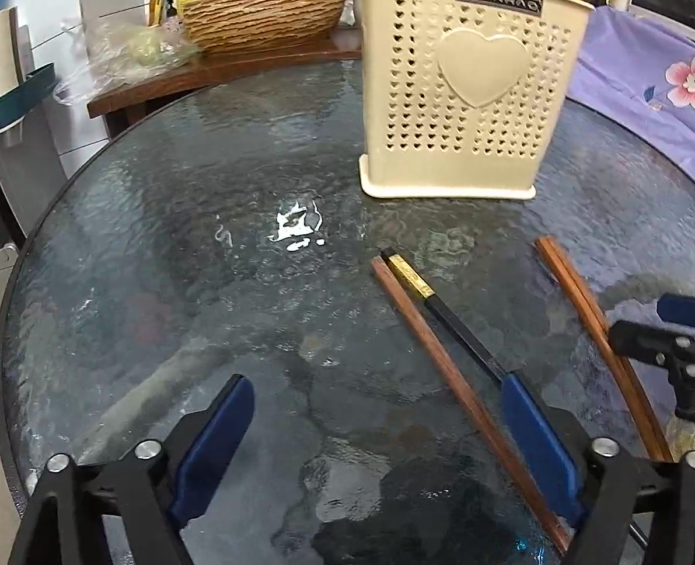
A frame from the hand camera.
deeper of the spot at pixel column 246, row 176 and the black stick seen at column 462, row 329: the spot at pixel column 246, row 176
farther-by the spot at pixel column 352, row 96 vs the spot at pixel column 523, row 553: 30.7 cm
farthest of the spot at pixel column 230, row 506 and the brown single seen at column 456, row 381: the brown single seen at column 456, row 381
